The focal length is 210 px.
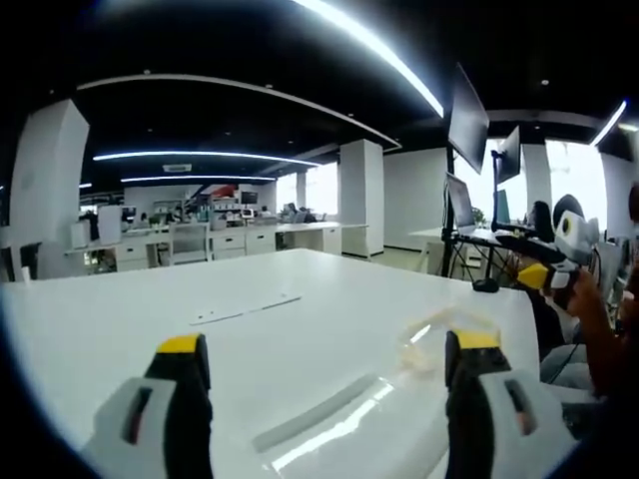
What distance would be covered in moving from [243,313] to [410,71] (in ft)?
8.500

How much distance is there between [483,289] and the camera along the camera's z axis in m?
0.480

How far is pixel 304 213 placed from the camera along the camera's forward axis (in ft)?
17.668

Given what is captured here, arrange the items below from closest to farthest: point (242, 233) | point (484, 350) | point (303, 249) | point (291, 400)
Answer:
1. point (484, 350)
2. point (291, 400)
3. point (303, 249)
4. point (242, 233)

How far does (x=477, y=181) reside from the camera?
336.6cm

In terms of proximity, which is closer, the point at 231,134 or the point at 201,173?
the point at 231,134

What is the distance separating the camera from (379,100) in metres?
2.709

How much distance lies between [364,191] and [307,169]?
2.579 metres

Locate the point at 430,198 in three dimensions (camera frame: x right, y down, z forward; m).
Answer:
(2.450, -0.917, 4.325)

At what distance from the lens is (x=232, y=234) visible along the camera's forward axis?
2245 mm

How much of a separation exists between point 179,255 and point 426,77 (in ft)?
11.557

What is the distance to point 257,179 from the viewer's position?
5.957m

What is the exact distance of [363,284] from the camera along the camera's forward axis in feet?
2.084

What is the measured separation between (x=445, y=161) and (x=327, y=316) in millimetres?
4923

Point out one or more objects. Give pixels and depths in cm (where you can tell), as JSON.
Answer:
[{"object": "transparent lid", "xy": [329, 424]}, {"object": "box", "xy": [439, 334], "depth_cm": 32.4}, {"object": "long white table", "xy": [121, 329]}, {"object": "thin flat strip", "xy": [278, 305], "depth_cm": 49.2}]

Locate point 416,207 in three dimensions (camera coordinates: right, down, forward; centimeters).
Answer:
(218.5, -73.0, 457.8)

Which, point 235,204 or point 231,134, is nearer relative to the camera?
point 231,134

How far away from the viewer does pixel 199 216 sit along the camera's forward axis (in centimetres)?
488.8
